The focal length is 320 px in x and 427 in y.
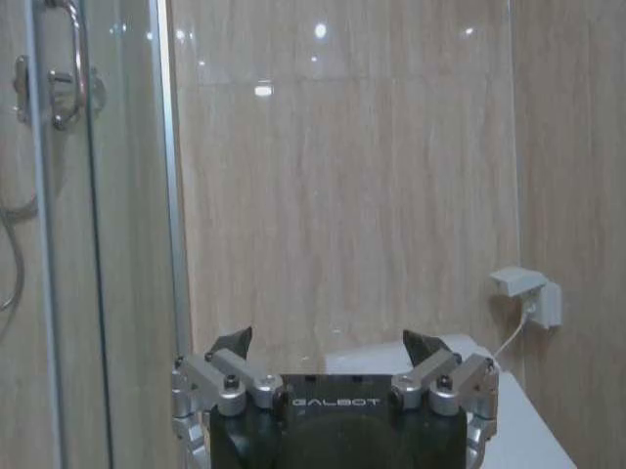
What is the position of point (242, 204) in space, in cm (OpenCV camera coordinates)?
(-22.4, -7.6, 96.3)

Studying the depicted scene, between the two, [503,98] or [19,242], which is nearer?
[19,242]

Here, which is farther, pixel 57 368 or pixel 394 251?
pixel 394 251

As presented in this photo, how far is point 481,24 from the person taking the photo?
1.025m

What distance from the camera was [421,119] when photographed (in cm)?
101.6

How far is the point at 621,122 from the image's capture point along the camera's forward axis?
723 mm

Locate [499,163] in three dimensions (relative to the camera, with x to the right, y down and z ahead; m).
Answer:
(0.616, -0.187, 1.049)

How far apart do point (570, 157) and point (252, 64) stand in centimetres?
92.1

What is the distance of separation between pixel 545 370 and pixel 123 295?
1.198 meters

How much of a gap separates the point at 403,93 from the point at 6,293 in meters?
1.237

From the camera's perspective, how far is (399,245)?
101.5cm

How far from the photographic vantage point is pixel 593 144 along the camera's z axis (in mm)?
789

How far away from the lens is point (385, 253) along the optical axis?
100.9 centimetres

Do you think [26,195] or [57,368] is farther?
[26,195]

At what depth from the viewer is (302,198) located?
38.56 inches

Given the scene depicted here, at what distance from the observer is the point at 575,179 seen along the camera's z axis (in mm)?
841

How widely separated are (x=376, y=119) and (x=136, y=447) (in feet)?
3.018

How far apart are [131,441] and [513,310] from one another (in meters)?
1.128

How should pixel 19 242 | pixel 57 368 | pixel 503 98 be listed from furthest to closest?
1. pixel 503 98
2. pixel 19 242
3. pixel 57 368

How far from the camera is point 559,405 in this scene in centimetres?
93.5

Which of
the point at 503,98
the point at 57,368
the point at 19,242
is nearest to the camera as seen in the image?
the point at 57,368

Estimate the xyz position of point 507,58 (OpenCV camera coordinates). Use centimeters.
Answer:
(63.7, -44.8, 103.7)

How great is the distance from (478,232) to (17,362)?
1.408 meters
